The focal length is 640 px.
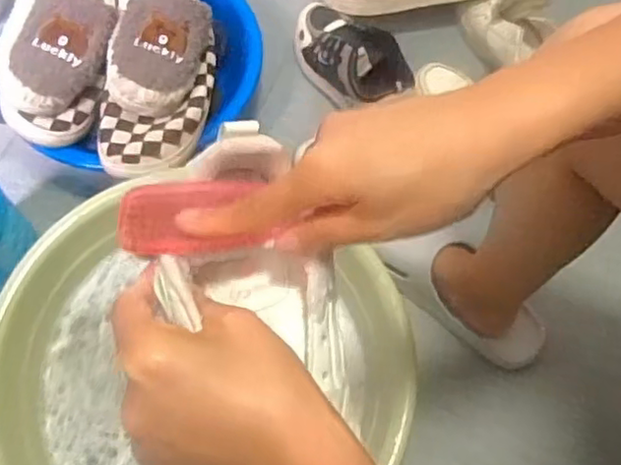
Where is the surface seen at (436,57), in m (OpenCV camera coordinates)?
(0.190, -0.266, 0.971)

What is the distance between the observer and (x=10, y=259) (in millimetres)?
692

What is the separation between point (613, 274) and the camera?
82.1 centimetres

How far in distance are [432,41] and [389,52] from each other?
116mm

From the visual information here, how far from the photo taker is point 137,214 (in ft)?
1.122

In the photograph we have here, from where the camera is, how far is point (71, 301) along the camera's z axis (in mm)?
686

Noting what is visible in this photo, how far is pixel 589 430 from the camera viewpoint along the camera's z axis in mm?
761

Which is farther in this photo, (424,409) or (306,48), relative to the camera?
(306,48)

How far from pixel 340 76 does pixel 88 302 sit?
422 millimetres

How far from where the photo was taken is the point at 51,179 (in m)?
0.837

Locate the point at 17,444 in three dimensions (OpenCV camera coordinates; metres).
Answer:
(-0.259, 0.186, 0.567)

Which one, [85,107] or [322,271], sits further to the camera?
[85,107]

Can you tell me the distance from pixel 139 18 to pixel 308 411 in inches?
22.86

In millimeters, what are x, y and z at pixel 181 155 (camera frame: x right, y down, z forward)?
(-147, -88, 721)

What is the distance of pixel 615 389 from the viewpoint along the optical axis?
776 mm

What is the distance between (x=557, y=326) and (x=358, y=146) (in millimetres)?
595

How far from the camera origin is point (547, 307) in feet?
2.649

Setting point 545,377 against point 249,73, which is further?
point 249,73

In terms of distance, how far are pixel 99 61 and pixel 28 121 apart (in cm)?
10.8

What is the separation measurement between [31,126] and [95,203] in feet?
0.491

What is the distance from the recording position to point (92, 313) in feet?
2.251

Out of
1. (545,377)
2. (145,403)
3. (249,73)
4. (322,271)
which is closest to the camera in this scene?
(145,403)

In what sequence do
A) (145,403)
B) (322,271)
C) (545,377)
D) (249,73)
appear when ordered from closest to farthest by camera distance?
(145,403) < (322,271) < (545,377) < (249,73)
